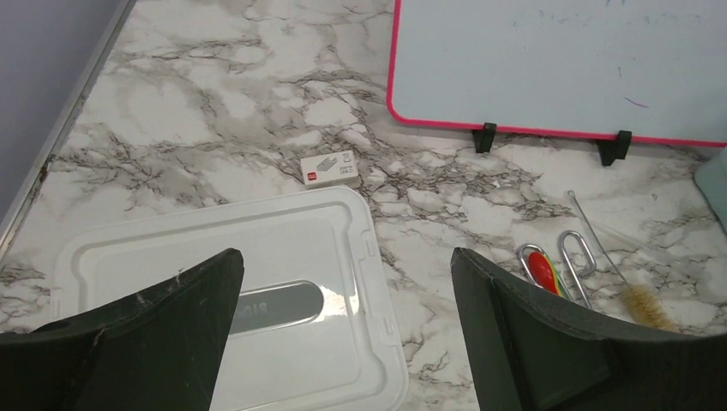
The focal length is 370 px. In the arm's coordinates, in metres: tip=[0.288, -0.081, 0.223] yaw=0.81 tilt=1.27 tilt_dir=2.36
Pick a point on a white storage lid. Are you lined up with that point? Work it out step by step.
White storage lid: pixel (314, 359)
Where the gripper would land if lowered vertically: (338, 316)
Gap right in the picture: about -0.019 m
Gap up in the picture: about -0.036 m
Picture right, in the arm's axes = (cos(yaw), sin(yaw)) = (cos(0.81), sin(0.81)) = (0.689, 0.724)
Picture up, in the arm's axes = (-sin(yaw), cos(yaw)) = (-0.724, 0.689)
Move = gap right * picture right + gap up * picture up = -0.019 * (0.689, 0.724) + (-0.036) * (-0.724, 0.689) = (0.013, -0.039) m
Goal = tip + move = (0.288, -0.081) + (0.013, -0.039) = (0.301, -0.120) m
Distance to move = sqrt(0.013^2 + (-0.039)^2) = 0.041 m
Lined up (within 0.02 m)? 0.041 >= 0.02, so no
